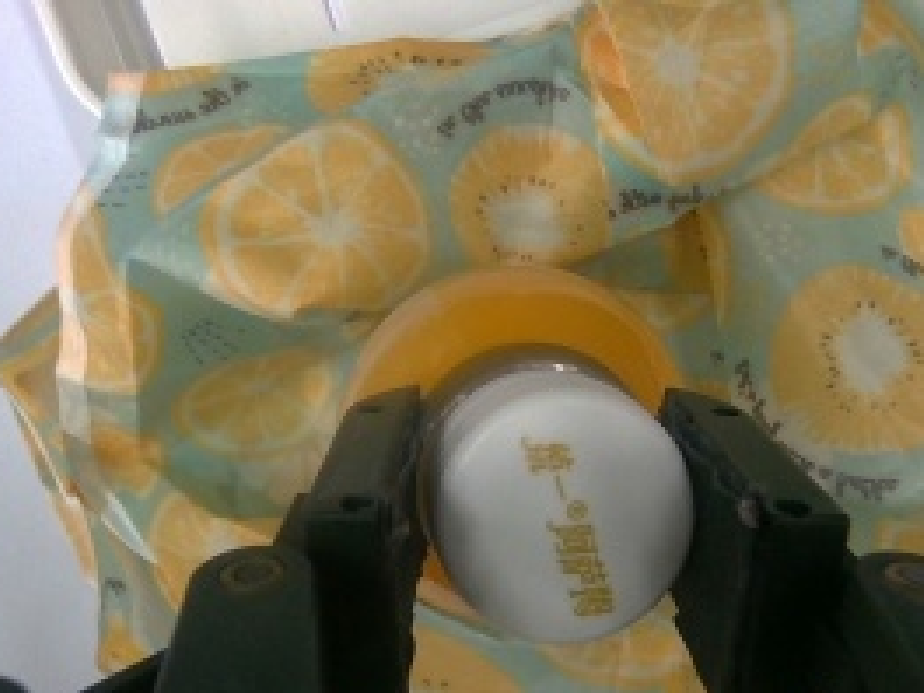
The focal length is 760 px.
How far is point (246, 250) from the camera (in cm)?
15.1
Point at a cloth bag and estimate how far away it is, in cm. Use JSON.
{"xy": [817, 173], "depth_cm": 19.6}
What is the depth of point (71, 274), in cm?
17.2
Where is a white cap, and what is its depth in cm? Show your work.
Position in the image: (554, 474)
Edges: (497, 380), (619, 624)
Apparent size = sqrt((619 - 497)**2 + (624 - 380)**2) = 273 px
Real size ~ 3.2 cm
Distance = focal length * real size / apparent size = 760 * 3.2 / 273 = 8.9 cm
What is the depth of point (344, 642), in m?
0.08
